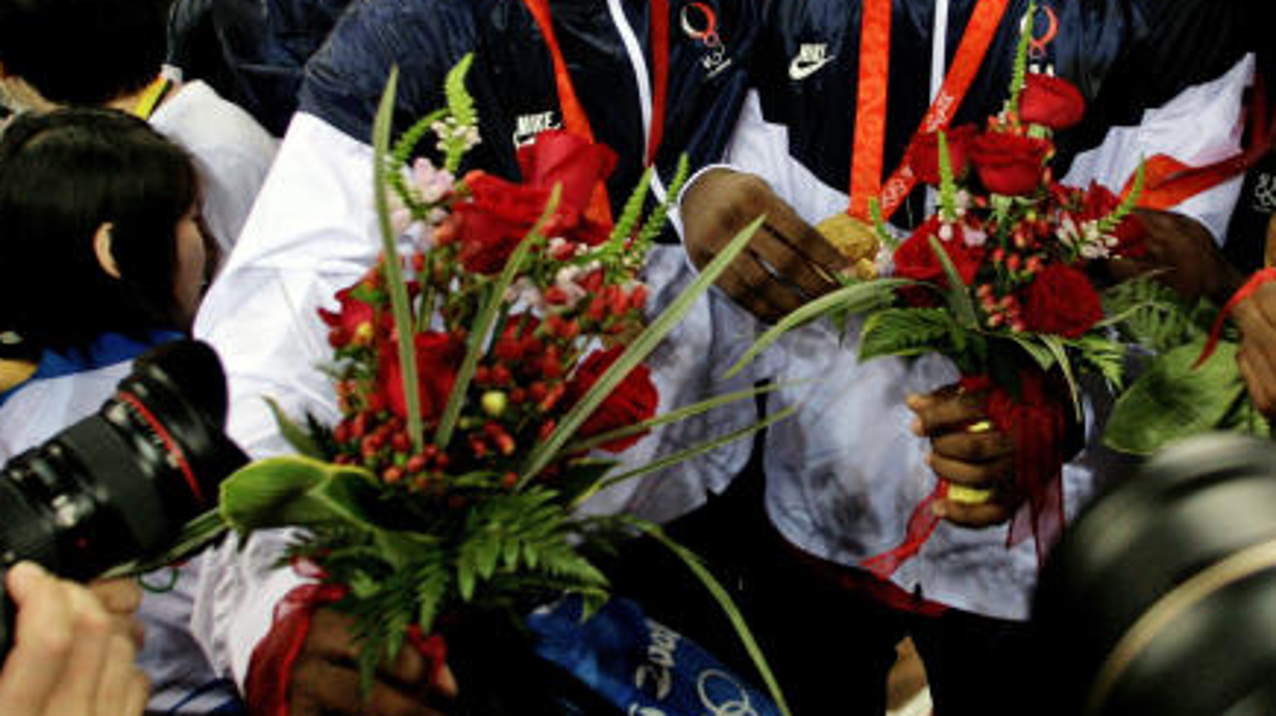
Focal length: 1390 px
1. Which object lies further away from the lens, the bouquet of red roses at <476, 388> or pixel <787, 262>?
pixel <787, 262>
2. How far off is pixel <101, 256> from whoever took this picture, in inches?
45.6
3. Depth estimate for pixel <382, 535>, please. Use inches.
31.4
4. Quick one: depth of pixel <547, 696>, in inches?
35.0
5. Distance from the bouquet of red roses at <476, 388> to pixel <787, 262>, in inches?
13.6
6. If I drew a straight line from pixel <101, 256> to pixel <382, 535>, how long would it be, in inches?
19.9
